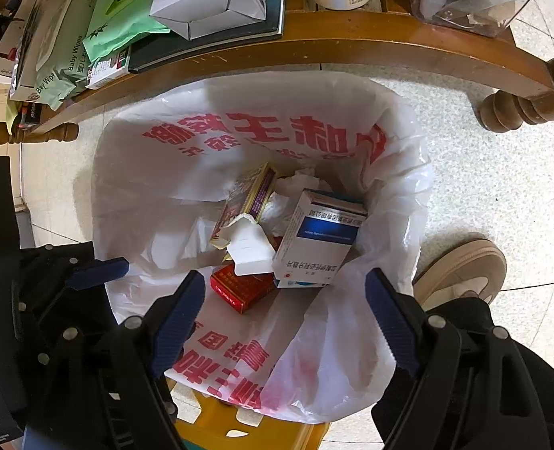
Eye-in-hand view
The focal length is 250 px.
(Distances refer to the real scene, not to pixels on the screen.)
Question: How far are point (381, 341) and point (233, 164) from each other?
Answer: around 7.9 in

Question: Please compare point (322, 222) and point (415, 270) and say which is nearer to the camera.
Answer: point (415, 270)

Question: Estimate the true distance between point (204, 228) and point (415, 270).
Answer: around 9.3 in

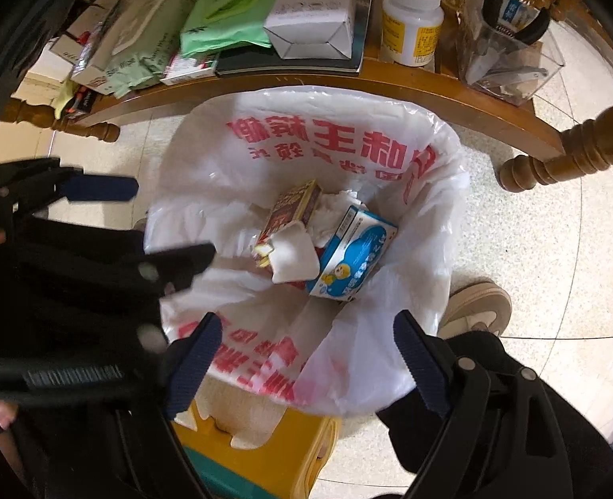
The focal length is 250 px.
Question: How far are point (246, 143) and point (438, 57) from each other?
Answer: around 8.3 in

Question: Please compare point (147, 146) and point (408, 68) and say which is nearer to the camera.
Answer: point (408, 68)

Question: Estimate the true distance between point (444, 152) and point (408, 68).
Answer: around 4.4 in

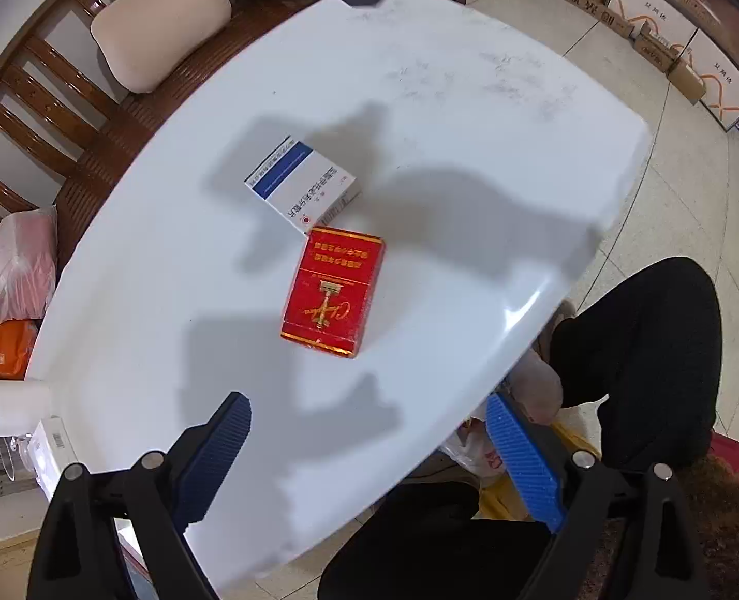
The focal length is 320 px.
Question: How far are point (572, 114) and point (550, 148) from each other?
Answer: around 2.7 in

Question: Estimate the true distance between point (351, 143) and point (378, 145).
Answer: around 1.0 in

